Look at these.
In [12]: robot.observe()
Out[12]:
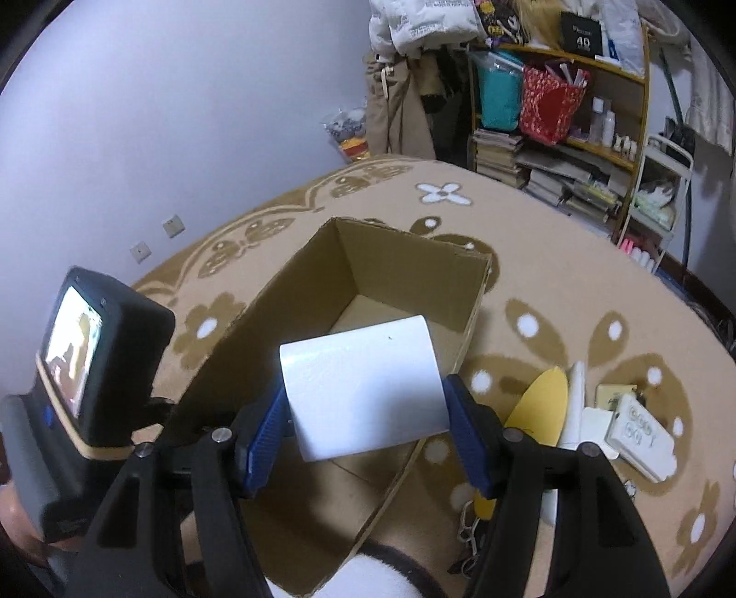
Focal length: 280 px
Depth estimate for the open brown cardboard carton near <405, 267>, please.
24.4 centimetres
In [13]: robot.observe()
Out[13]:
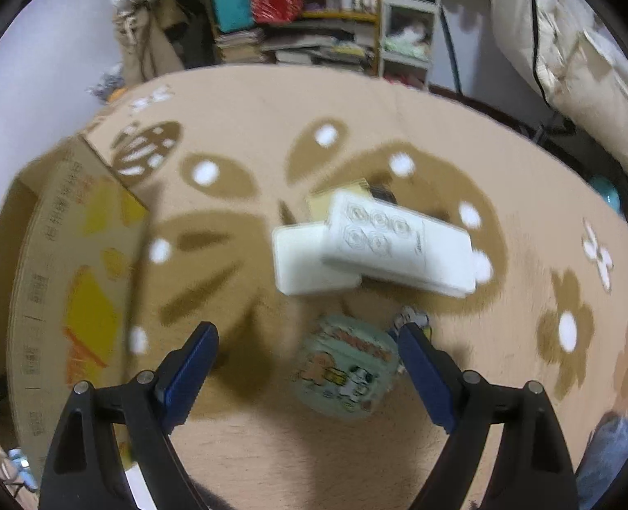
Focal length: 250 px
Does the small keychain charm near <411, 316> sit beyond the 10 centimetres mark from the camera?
Yes
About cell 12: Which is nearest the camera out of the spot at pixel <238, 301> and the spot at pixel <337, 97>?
The spot at pixel <238, 301>
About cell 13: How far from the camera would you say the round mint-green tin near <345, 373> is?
12.1 centimetres
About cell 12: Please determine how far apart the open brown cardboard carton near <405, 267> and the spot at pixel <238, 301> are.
23.9 centimetres
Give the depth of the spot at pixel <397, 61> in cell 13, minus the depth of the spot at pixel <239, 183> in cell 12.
-46.1 centimetres
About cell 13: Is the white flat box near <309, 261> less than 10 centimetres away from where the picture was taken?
No
